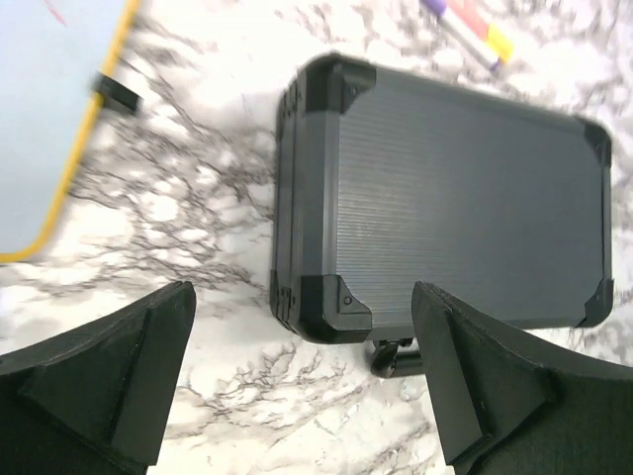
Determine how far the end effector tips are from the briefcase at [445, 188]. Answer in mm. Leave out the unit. 201
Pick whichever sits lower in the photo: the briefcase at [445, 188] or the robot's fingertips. the robot's fingertips
